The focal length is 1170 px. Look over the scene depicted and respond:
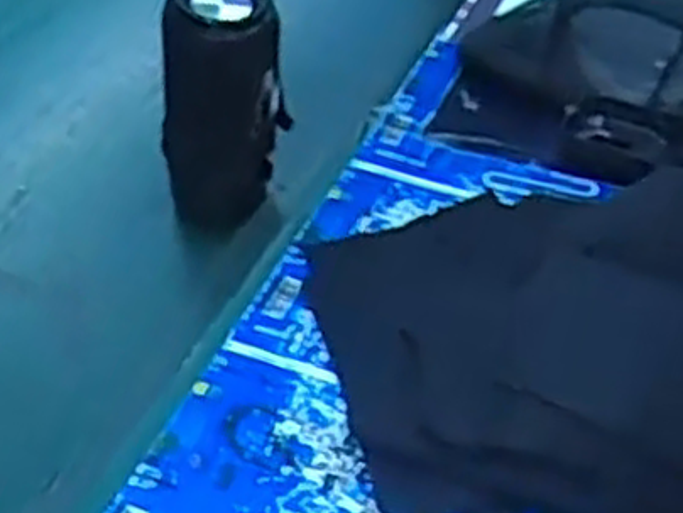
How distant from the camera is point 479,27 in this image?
82.2 centimetres

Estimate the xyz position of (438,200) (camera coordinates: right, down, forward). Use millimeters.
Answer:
(55, -33, 697)

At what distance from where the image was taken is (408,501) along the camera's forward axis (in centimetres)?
54.1

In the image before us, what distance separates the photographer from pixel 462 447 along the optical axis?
538 mm

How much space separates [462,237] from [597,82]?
169mm

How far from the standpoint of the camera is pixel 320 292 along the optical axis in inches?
25.37

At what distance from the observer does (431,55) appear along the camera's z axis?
82.4 centimetres

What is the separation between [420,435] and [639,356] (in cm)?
10.2

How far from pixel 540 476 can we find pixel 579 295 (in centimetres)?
9.1

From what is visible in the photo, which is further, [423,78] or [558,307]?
[423,78]

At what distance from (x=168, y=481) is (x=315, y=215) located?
20.4cm

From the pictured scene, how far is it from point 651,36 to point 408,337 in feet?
0.90

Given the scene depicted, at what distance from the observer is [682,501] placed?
0.51 meters

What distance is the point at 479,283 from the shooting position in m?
0.60

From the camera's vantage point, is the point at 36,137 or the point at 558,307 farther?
the point at 36,137

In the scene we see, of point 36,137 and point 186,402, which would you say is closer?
point 186,402

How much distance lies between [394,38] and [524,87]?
0.32m

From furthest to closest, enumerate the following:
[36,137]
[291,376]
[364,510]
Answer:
1. [36,137]
2. [291,376]
3. [364,510]

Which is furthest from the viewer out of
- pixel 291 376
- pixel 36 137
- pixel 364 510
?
pixel 36 137

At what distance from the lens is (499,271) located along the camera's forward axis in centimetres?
59.8

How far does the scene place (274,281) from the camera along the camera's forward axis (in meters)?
0.66

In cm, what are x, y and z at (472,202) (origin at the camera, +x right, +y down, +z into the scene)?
(7.3, -3.1, 68.1)

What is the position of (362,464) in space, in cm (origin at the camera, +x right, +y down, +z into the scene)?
(0.9, 9.9, 56.1)
